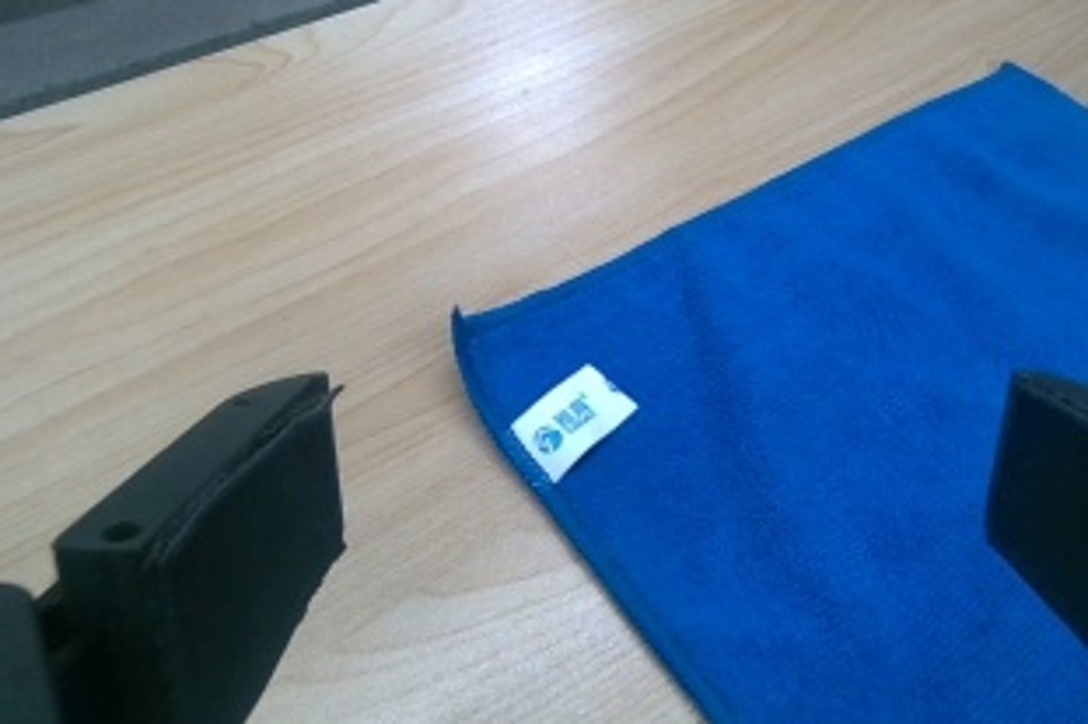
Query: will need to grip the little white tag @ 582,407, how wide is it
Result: 2.0 cm
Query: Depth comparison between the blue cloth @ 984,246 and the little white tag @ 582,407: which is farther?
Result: The blue cloth
